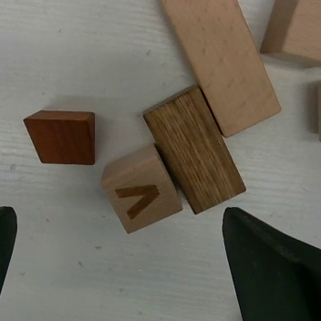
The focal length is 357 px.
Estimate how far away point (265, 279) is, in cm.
10.5
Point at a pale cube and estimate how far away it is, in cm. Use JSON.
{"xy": [315, 22], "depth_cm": 14.3}
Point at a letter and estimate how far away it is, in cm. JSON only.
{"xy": [141, 188], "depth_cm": 16.8}
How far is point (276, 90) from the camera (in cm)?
18.0
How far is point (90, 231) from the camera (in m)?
0.20
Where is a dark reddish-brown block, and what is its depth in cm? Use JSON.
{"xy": [60, 137], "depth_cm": 17.4}
